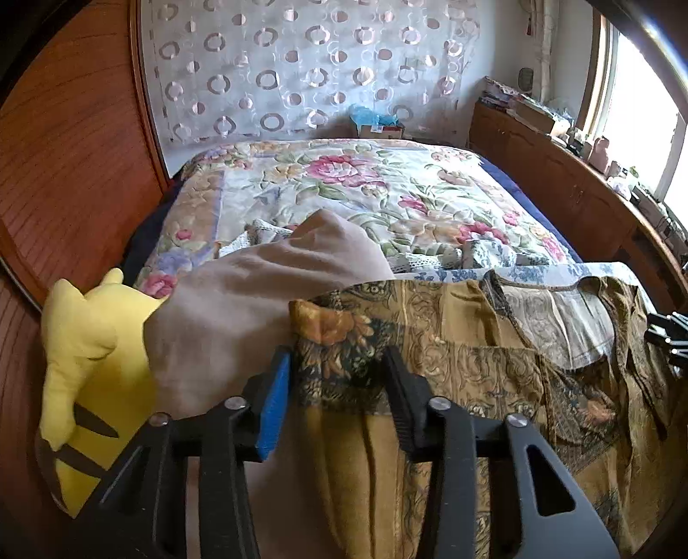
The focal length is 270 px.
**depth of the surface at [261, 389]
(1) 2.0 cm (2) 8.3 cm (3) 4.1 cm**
(2) 8.3 cm

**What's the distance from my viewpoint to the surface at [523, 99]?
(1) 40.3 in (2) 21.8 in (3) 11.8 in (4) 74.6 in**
(1) 40.3 in

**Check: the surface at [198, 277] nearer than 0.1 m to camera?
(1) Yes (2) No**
(2) No

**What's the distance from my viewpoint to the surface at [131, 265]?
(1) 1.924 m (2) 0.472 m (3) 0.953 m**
(2) 0.472 m

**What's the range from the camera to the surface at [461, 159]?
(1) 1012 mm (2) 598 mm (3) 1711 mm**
(1) 1012 mm

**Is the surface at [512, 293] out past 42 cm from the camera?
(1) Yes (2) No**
(2) No

